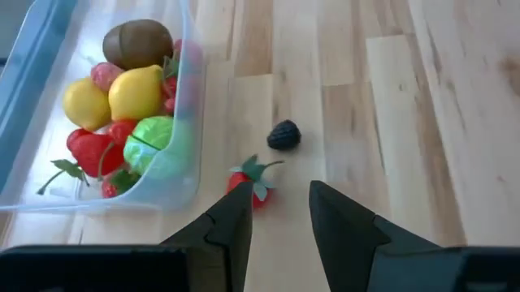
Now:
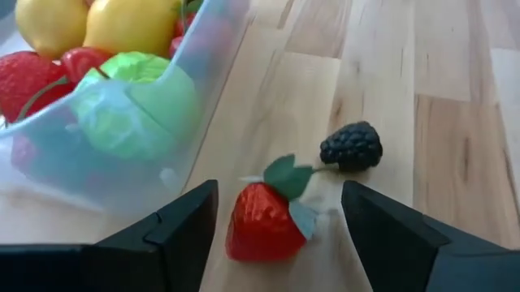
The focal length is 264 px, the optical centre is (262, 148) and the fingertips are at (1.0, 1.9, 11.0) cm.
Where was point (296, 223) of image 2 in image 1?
[257, 194]
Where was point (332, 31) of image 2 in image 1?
[263, 53]
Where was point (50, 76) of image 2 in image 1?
[104, 144]
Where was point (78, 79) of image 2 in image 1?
[122, 144]
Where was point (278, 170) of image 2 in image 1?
[249, 166]
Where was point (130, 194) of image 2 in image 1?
[171, 195]
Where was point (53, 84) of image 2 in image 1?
[107, 148]
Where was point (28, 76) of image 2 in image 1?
[92, 148]
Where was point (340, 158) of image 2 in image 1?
[277, 146]
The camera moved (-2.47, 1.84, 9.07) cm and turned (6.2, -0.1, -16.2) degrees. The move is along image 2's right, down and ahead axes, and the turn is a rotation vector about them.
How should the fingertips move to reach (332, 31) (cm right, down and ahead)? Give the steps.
Match in image 1: (263, 53)
Lens distortion: small
With the camera's turn undone = (263, 53) rotated by (-6.2, 0.1, 16.2) degrees = (285, 88)
Parallax in y = 88 − 31 = 57 px
Pixels from centre = 88 − 148 = -60 px
Depth = (focal length × move down − pixels from centre × move ahead) ÷ parallax = (264 × 1.84 − (-60) × 9.07) ÷ 57 = (485.76 − (-544.2)) ÷ 57 = 1029.96 ÷ 57 = 18.1 cm
Right of the camera = (x − centre x) × depth ÷ focal length = (332 − 262) × 18.1 ÷ 264 = 4.8 cm
Down from the camera = (y − centre y) × depth ÷ focal length = (31 − 148) × 18.1 ÷ 264 = -8.0 cm
Offset = (right, down, depth) − fingertips = (4.8, -8.0, 18.1) − (1.0, 1.9, 11.0) = (3.8, -9.9, 7.1) cm
Is that point where the fingertips would close? no
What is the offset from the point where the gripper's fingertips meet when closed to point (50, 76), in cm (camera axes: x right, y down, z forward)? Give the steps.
Match in image 1: (104, 144)
Lens distortion: small
With the camera's turn undone = (104, 144) rotated by (-6.2, 0.1, 16.2) degrees = (109, 129)
Parallax in x = 109 − 50 = 59 px
Pixels from centre = 109 − 262 = -153 px
Depth = (focal length × move right − pixels from centre × move ahead) ÷ parallax = (264 × (-2.47) − (-153) × 9.07) ÷ 59 = (-652.08 − (-1387.71)) ÷ 59 = 735.63 ÷ 59 = 12.5 cm
Right of the camera ≈ -10.2 cm
Down from the camera ≈ -3.5 cm
Offset = (right, down, depth) − fingertips = (-10.2, -3.5, 12.5) − (1.0, 1.9, 11.0) = (-11.2, -5.4, 1.5) cm
Is that point where the fingertips would close? no
